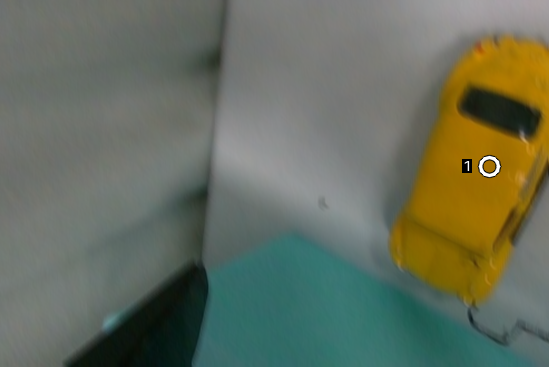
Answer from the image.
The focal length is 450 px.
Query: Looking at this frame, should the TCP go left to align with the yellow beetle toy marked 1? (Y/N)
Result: N.
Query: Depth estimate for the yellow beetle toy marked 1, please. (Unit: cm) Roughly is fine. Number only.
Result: 14
